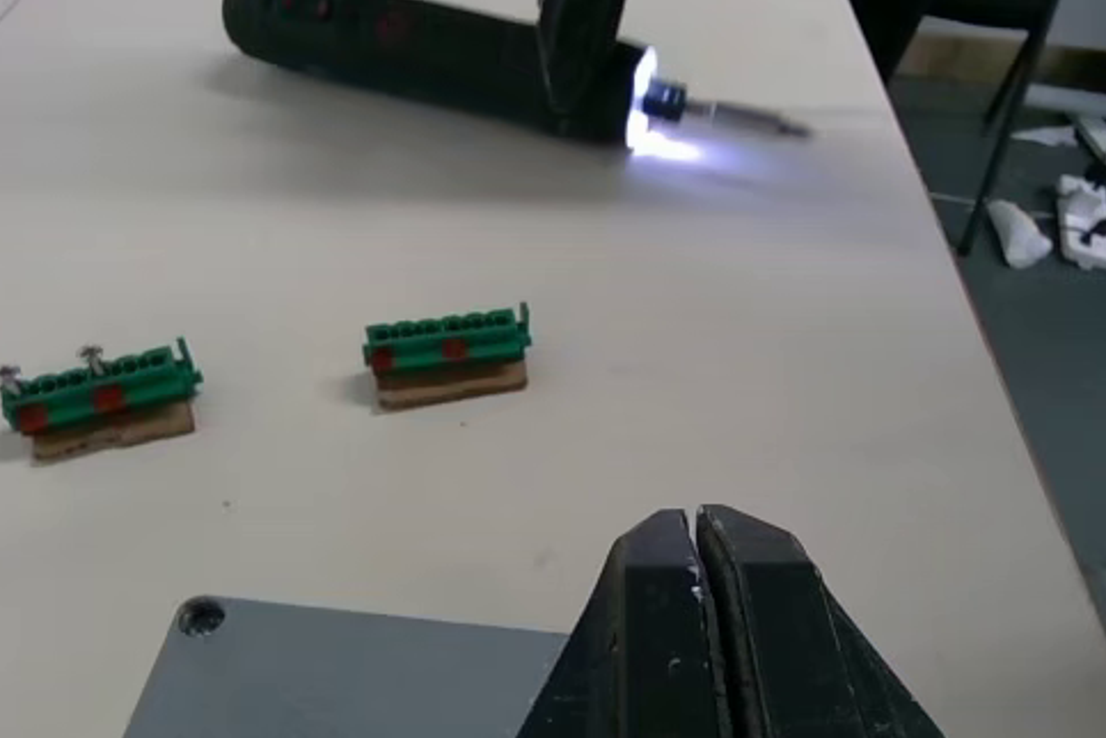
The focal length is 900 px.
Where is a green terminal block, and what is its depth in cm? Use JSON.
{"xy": [486, 335], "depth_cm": 25.3}
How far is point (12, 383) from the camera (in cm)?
22.7
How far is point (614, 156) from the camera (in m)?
0.34
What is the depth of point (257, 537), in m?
0.22
